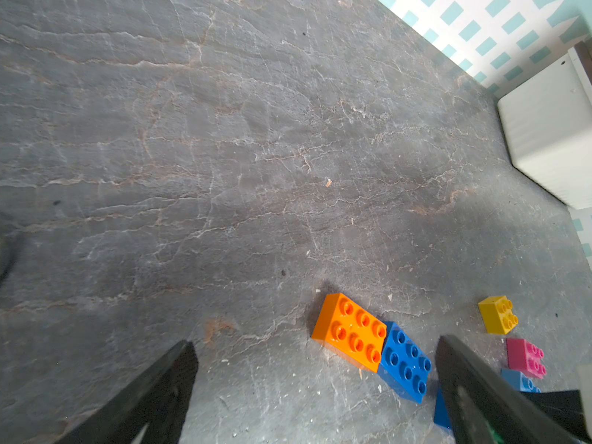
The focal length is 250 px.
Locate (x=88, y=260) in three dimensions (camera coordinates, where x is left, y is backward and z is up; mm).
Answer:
(105, -135, -18)

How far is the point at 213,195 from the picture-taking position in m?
0.173

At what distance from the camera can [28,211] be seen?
0.130m

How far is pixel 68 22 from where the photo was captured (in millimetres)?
161

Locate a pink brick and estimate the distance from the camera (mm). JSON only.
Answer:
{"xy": [525, 355], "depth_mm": 265}

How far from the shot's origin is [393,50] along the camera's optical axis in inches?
13.99

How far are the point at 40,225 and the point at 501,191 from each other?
21.60 inches

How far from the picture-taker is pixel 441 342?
0.293 ft

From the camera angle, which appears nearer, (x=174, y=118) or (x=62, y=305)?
(x=62, y=305)

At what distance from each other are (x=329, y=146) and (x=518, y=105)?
1.614ft

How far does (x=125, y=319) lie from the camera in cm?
13.5

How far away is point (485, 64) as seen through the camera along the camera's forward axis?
0.520m

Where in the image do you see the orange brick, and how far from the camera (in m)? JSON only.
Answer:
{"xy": [350, 330], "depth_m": 0.171}

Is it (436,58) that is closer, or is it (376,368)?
(376,368)

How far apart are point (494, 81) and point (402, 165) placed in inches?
20.07

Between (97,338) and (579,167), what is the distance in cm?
70.2

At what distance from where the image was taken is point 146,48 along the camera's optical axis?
0.592 ft

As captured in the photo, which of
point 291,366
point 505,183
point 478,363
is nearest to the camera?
point 478,363

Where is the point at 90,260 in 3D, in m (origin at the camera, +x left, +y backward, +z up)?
(0.105, -0.135, -0.018)

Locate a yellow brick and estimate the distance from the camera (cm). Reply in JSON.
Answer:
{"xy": [498, 314], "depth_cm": 26.3}
